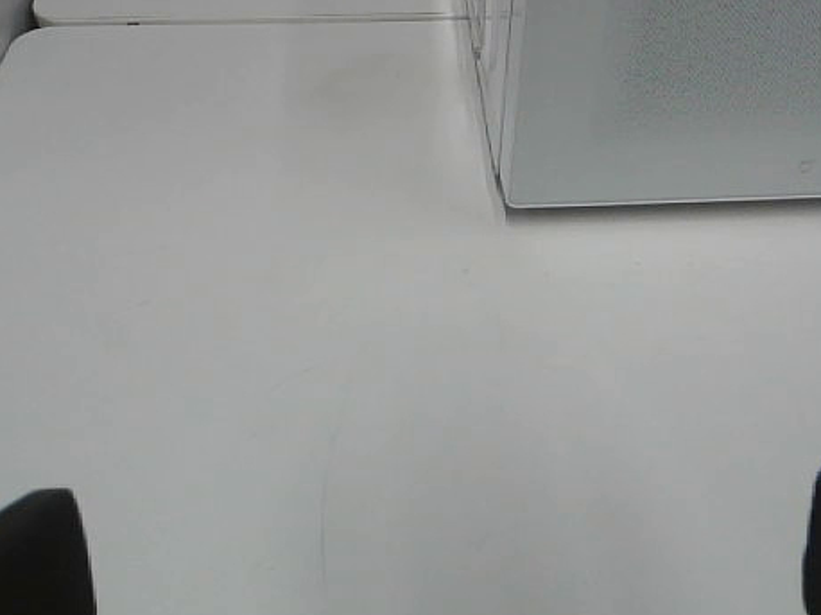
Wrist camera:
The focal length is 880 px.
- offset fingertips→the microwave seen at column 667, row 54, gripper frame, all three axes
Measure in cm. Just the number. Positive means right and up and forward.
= (+12.5, +2.8, +37.9)
